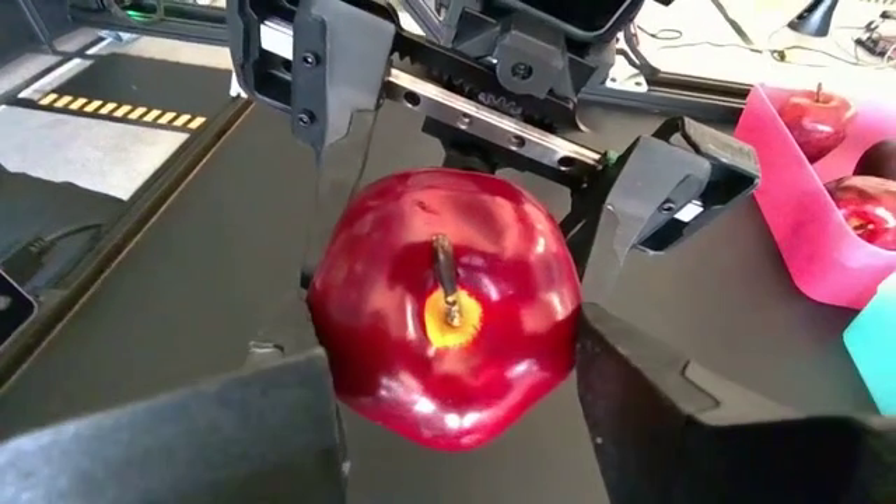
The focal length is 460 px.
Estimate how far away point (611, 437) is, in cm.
8.7
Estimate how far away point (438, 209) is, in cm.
9.9
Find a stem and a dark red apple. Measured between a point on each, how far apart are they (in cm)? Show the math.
Stem: at (445, 268), depth: about 9.0 cm
Dark red apple: at (445, 296), depth: about 9.0 cm
Gap across the image: about 0.6 cm
Depth gap = 9.0 - 9.0 = 0.0 cm
Straight-line distance = sqrt(gap across the image^2 + depth gap^2) = sqrt(0.6^2 + 0.0^2) = 0.6 cm
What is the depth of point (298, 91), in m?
0.145
